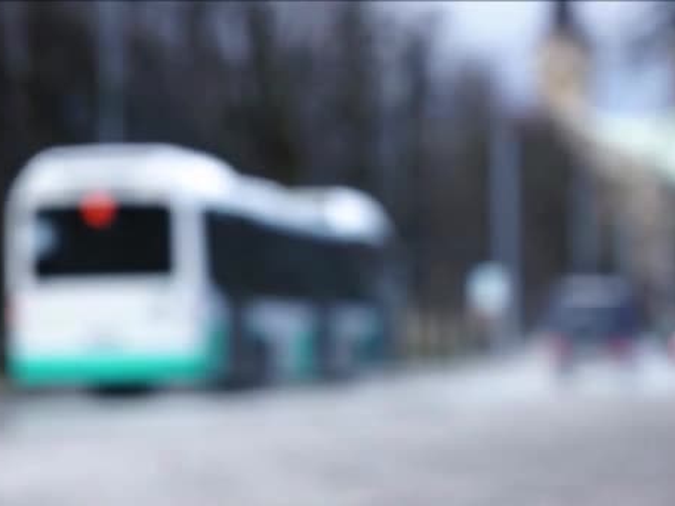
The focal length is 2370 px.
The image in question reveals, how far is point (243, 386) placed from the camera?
35425 millimetres

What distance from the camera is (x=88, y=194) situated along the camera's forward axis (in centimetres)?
3140

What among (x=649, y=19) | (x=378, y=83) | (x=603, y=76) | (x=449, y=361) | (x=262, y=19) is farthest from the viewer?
(x=449, y=361)

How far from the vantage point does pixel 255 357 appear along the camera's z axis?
34.9m

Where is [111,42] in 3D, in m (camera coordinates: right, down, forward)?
(-3.77, -3.53, 39.49)

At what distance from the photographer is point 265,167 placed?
45.1 m

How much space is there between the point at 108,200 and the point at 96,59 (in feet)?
29.6

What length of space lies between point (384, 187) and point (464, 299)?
8835mm

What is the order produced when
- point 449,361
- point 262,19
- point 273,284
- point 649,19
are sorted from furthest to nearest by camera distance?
point 449,361
point 273,284
point 262,19
point 649,19

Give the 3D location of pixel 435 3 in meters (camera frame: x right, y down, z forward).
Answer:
(0.66, -1.66, 15.80)

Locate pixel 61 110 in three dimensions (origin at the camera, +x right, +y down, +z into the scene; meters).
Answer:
(-4.58, -2.37, 39.23)

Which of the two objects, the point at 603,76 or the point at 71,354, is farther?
the point at 71,354

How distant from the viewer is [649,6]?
9897mm

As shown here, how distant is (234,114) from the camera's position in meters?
41.5

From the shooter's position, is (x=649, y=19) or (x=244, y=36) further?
(x=244, y=36)

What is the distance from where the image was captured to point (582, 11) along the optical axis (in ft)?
38.4

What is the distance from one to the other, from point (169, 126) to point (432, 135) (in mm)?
23047

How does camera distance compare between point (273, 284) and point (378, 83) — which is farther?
point (378, 83)

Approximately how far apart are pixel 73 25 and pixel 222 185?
5068 millimetres

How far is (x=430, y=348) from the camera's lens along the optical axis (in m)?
66.3

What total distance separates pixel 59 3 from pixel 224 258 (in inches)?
228

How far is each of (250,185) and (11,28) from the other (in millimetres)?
4480

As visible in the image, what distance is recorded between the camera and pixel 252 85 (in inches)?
1632
